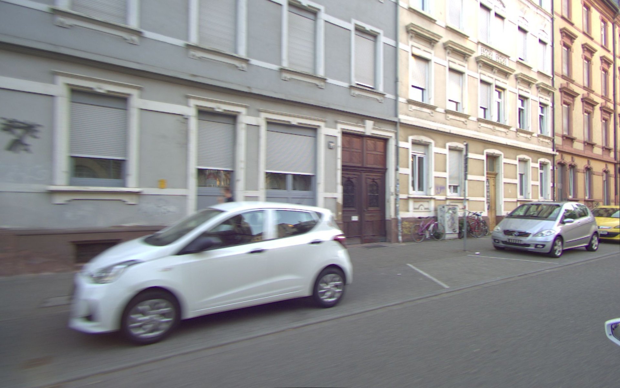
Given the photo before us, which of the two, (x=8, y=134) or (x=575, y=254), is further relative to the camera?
(x=575, y=254)

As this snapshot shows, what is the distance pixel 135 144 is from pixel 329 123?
5.63 meters

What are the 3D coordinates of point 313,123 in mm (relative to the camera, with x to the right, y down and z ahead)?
(26, -2183, 10005)

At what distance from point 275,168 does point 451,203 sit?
7732mm

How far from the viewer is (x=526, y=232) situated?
9.40 metres

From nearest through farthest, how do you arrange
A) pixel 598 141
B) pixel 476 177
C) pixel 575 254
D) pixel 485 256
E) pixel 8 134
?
pixel 8 134
pixel 485 256
pixel 575 254
pixel 476 177
pixel 598 141

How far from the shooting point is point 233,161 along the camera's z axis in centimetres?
880

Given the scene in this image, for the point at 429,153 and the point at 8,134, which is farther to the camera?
the point at 429,153

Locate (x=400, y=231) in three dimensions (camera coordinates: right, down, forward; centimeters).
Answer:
(333, 128, 1197)

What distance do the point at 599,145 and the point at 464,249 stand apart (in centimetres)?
2159

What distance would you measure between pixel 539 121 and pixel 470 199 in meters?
8.99

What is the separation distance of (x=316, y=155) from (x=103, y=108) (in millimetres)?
5687

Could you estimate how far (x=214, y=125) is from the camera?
862 cm

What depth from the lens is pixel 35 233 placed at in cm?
634

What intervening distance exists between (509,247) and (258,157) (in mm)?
8538

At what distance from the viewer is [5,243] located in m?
6.13

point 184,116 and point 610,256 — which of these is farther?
point 610,256

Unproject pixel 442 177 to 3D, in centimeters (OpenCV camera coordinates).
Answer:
(555, -75, 1354)

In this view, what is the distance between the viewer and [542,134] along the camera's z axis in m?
18.4

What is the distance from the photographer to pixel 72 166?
7.20m

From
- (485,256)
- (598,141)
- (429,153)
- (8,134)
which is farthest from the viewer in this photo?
(598,141)

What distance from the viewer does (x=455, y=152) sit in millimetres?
14424

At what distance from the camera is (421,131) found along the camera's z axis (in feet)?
42.1
